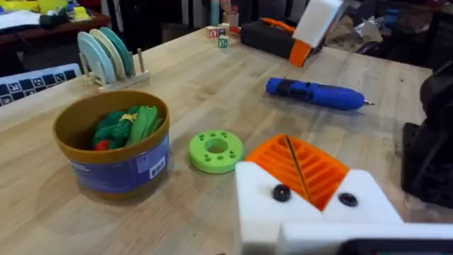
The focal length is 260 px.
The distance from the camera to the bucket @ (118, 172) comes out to 29.6 centimetres.
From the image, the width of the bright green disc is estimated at 8.4 centimetres.
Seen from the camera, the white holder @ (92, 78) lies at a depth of 59.6 centimetres.
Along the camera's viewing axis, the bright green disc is 42.8 centimetres out.
